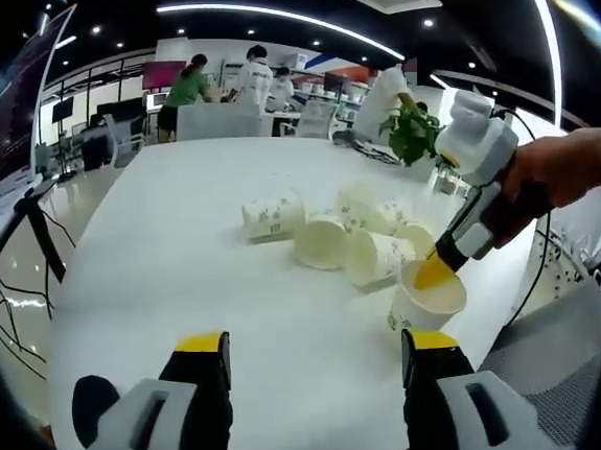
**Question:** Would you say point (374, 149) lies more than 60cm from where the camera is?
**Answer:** Yes.

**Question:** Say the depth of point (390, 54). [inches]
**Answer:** 152in.

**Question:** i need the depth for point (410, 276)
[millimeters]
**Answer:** 198mm.

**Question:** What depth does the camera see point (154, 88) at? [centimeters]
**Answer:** 180cm.

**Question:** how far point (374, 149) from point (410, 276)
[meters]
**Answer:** 1.13m.

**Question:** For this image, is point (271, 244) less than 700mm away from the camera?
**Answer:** Yes.

